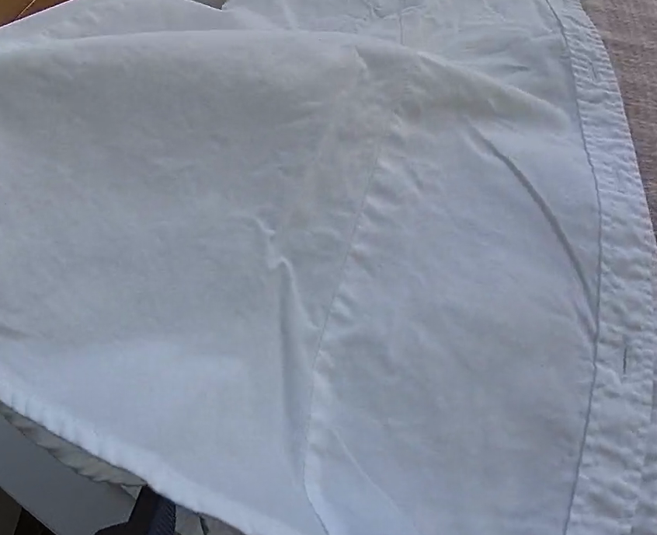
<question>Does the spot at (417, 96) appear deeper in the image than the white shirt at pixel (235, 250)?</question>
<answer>yep</answer>
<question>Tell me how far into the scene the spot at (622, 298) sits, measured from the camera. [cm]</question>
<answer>roughly 15.9 cm</answer>
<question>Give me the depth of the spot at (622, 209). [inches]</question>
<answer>roughly 6.9 in</answer>
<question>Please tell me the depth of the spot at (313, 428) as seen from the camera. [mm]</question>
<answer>roughly 136 mm</answer>
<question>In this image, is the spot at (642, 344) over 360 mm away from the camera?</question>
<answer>nope</answer>
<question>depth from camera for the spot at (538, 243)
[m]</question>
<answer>roughly 0.167 m</answer>
